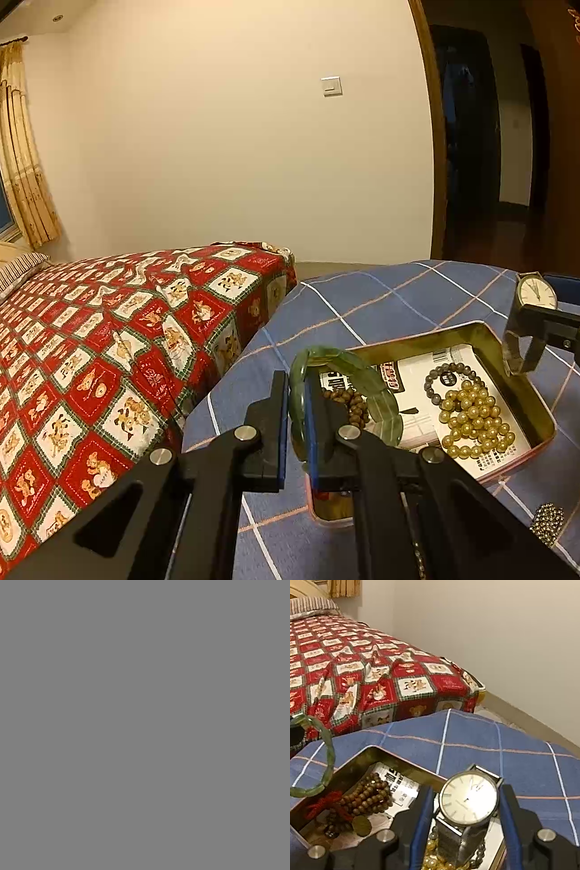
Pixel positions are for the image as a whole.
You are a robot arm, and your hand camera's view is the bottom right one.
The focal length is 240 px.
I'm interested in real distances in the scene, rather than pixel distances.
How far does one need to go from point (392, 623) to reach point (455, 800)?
2652 mm

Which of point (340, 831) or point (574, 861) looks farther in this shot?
point (340, 831)

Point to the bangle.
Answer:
[298,791]

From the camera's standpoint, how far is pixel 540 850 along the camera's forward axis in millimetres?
66

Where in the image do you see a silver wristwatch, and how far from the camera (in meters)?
[469, 796], 0.116 meters

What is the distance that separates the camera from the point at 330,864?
64 millimetres

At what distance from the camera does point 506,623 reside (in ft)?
4.434

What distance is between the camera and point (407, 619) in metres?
2.170

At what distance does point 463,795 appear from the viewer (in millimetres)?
117

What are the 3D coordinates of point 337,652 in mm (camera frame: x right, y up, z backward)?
(-352, 256, -750)

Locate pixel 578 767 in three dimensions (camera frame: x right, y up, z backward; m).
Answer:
(0.232, -0.069, -0.324)

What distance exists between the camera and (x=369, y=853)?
0.224ft

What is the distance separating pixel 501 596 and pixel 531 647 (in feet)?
1.291

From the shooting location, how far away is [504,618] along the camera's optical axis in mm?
1346

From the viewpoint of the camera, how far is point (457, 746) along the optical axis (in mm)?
360

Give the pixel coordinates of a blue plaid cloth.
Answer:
(546, 777)

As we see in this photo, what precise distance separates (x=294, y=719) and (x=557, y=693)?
4.477ft

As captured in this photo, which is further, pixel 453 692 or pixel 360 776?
pixel 453 692

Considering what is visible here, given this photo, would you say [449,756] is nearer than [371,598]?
Yes

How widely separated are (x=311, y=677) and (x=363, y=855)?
0.570 metres
